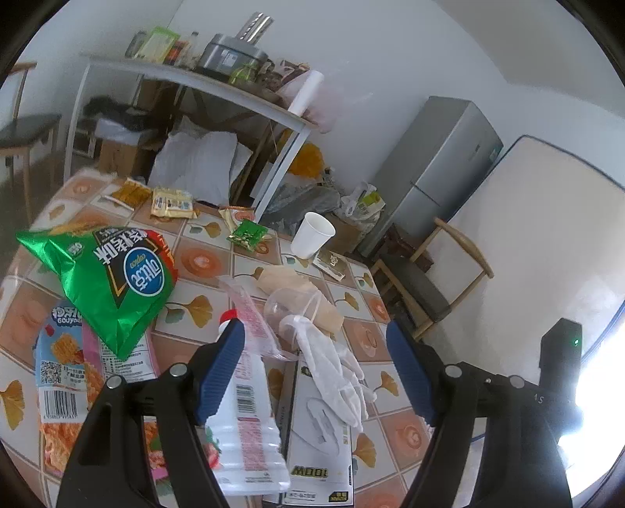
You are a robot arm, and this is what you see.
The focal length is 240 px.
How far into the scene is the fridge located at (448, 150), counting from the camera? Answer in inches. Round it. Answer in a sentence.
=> From the viewpoint of this photo, the fridge located at (448, 150) is 57 in away.
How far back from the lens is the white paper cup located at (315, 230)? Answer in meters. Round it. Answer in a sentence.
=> The white paper cup located at (315, 230) appears at a camera distance of 0.47 m.
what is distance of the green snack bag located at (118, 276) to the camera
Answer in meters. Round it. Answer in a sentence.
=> The range from the camera to the green snack bag located at (118, 276) is 0.18 m.
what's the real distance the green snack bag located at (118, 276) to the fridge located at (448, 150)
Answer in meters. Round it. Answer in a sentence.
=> The 3D distance between the green snack bag located at (118, 276) and the fridge located at (448, 150) comes to 1.95 m.
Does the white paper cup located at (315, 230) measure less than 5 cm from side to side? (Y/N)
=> N
